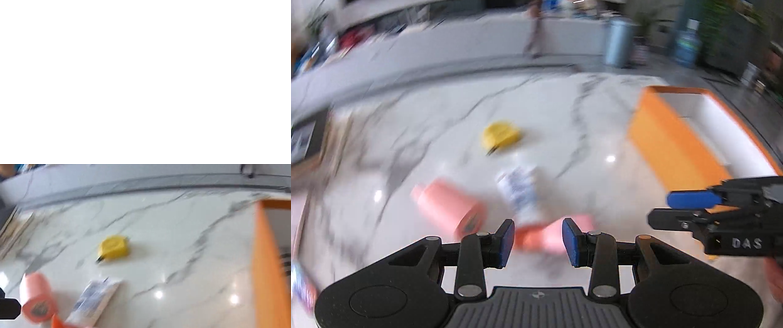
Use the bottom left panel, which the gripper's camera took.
I'm curious how wide the yellow tape measure @ x=113, y=247 is. [inches] Answer in a sentence. -> The yellow tape measure @ x=113, y=247 is approximately 2.4 inches in width.
Along the viewing direction, how far away is the yellow tape measure @ x=113, y=247 (inches)? Answer in a sentence. -> The yellow tape measure @ x=113, y=247 has a depth from the camera of 16.8 inches.
I'd like the distance from the camera to the long grey counter @ x=152, y=164. [inches] Answer in a sentence. -> From where the picture was taken, the long grey counter @ x=152, y=164 is about 64.0 inches away.
